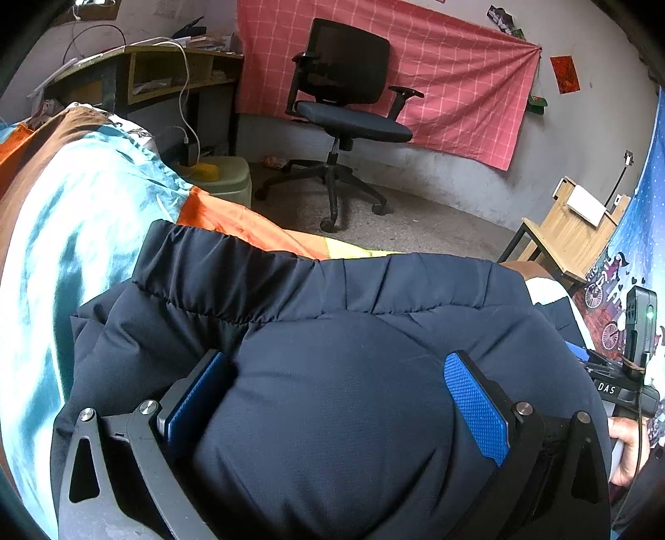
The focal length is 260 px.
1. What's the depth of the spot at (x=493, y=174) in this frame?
148.3 cm
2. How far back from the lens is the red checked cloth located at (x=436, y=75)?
103.4 cm
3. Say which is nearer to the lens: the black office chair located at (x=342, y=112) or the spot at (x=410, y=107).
the black office chair located at (x=342, y=112)
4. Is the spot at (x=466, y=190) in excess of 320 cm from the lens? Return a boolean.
false
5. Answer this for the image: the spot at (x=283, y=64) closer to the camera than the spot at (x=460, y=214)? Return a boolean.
true
